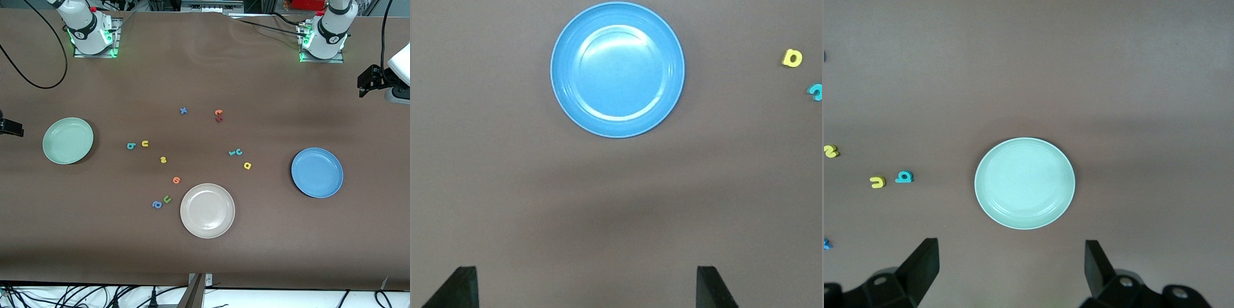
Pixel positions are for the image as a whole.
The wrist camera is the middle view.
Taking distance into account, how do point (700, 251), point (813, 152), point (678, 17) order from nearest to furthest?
point (678, 17)
point (813, 152)
point (700, 251)

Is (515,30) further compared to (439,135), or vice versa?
(439,135)

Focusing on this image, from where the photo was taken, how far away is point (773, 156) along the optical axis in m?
0.586

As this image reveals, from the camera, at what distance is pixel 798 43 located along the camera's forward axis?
1.793 feet

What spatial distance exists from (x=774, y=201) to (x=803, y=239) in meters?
0.084

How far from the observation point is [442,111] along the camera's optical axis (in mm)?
585

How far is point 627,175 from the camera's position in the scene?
1.969 ft

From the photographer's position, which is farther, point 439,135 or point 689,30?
point 439,135

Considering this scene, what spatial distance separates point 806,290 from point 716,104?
35.5 centimetres

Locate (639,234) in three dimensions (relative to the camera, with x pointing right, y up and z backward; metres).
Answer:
(0.038, -0.131, -0.622)

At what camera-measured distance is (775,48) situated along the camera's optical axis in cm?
54.9

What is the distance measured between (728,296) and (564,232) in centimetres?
52.0

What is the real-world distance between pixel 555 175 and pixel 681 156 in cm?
20.5

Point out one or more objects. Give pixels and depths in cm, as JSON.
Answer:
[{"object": "blue plate", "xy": [618, 70], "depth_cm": 55.7}]

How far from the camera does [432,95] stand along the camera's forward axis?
57.9 cm

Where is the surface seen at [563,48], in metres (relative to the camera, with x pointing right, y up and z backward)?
(-0.080, 0.157, -0.543)

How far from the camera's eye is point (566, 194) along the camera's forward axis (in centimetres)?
61.0

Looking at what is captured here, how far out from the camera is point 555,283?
25.49 inches
